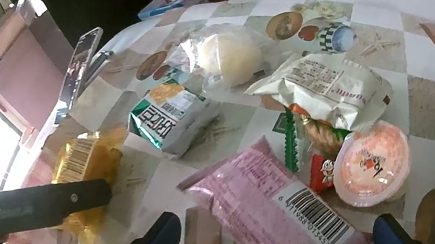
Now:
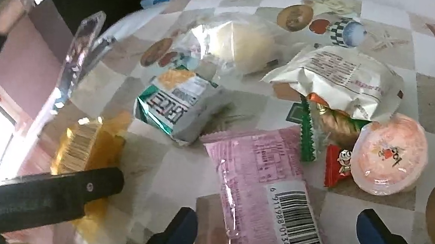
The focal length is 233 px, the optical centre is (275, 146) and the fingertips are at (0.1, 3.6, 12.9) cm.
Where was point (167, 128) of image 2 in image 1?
[157, 142]
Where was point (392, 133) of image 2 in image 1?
[373, 142]
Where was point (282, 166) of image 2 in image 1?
[265, 178]
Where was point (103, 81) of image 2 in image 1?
[100, 95]
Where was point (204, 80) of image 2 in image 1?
[192, 93]
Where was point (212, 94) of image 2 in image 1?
[199, 108]
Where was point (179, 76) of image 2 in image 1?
[168, 91]
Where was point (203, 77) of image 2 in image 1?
[192, 90]
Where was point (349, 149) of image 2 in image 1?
[332, 159]
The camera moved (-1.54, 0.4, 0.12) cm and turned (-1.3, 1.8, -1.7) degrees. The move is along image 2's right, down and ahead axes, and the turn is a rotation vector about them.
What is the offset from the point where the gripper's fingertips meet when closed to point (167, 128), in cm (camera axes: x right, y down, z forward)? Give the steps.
In image 1: (157, 142)
Lens distortion: too large to triangulate
Depth ≈ 15.0 cm
Right of the camera ≈ -7.5 cm
Down from the camera ≈ -1.2 cm
From the fingertips = (right, down, depth) - fingertips = (-7.5, -1.2, 15.0) - (0.1, 3.6, 12.9) = (-7.6, -4.8, 2.1) cm
If I closed now, would that point be between the fingertips? no
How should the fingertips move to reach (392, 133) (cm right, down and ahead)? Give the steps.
In image 1: (373, 142)
Lens distortion: too large to triangulate
Depth ≈ 11.7 cm
Right of the camera ≈ 6.5 cm
Down from the camera ≈ -0.7 cm
From the fingertips = (right, down, depth) - fingertips = (6.5, -0.7, 11.7) - (0.1, 3.6, 12.9) = (6.4, -4.3, -1.2) cm
If I closed now, would that point be between the fingertips? no
